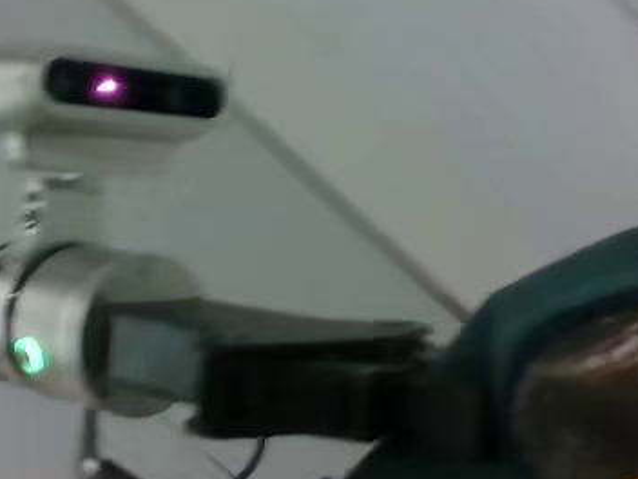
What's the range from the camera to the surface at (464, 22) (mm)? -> It's 766 mm away.
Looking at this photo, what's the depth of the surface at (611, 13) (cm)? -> About 66 cm.
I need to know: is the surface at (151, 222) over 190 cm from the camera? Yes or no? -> no
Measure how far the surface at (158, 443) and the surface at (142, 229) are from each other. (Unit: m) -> Roughly 0.24 m in a straight line.
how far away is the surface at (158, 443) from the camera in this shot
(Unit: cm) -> Around 125 cm.
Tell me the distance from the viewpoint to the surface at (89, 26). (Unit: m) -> Roughly 1.23 m.
